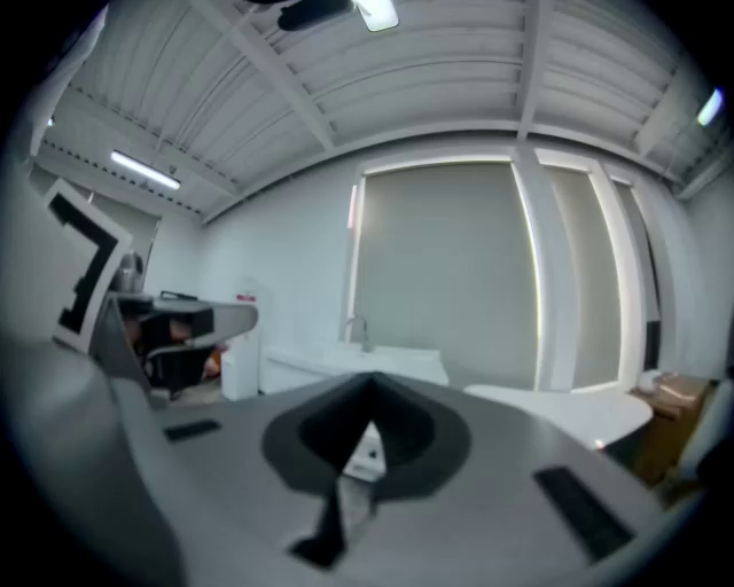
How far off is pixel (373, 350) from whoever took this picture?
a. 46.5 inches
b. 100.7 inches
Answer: a. 46.5 inches
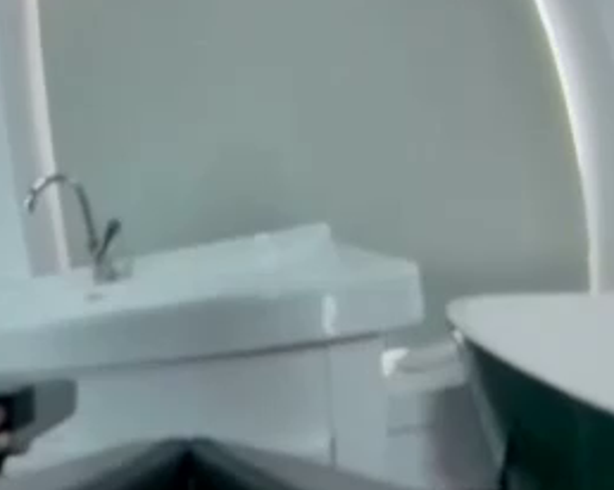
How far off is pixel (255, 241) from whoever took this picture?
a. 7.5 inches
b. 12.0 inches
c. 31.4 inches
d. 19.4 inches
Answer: c. 31.4 inches
